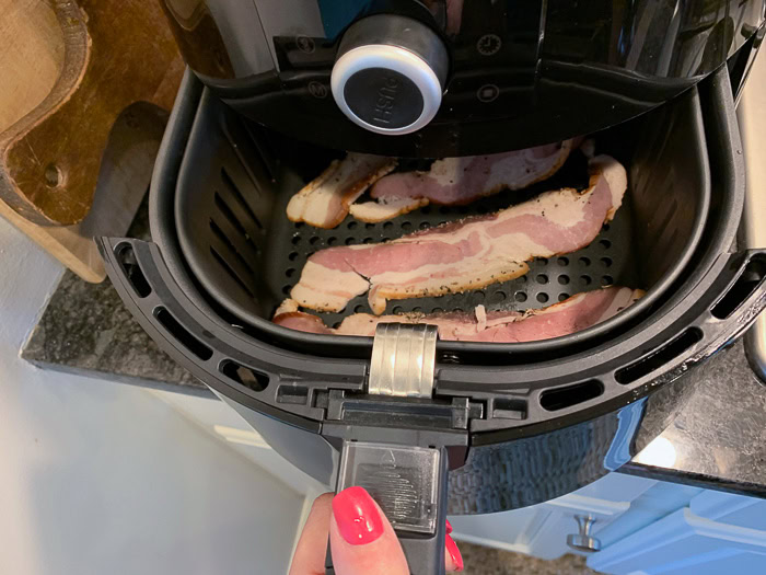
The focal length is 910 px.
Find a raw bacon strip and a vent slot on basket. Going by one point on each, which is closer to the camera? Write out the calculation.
Raw bacon strip: at (484, 320), depth ≈ 36.3 cm
Vent slot on basket: at (659, 357), depth ≈ 28.1 cm
Depths: 28.1 < 36.3
Closer to the camera: vent slot on basket
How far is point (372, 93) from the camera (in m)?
0.292
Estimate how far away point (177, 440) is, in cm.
49.3
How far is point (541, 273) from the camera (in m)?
0.379
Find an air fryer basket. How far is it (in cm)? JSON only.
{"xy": [279, 248], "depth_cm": 39.8}
